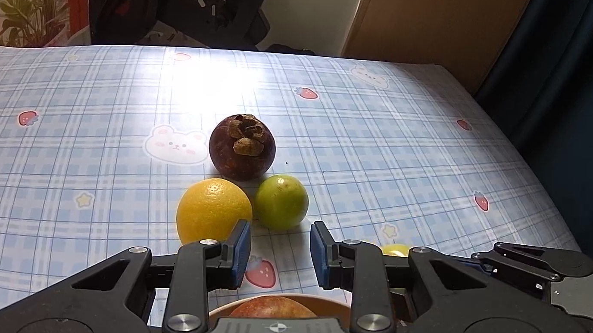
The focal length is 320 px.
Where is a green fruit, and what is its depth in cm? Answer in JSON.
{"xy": [281, 199], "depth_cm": 25.0}
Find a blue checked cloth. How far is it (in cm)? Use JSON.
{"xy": [70, 161], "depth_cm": 26.8}
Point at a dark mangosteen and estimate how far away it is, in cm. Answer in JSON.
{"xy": [242, 146], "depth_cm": 26.0}
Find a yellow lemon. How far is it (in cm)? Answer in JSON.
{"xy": [211, 209], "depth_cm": 21.4}
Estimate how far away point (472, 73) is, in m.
0.60
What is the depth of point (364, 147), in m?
0.37
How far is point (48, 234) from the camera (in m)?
0.21
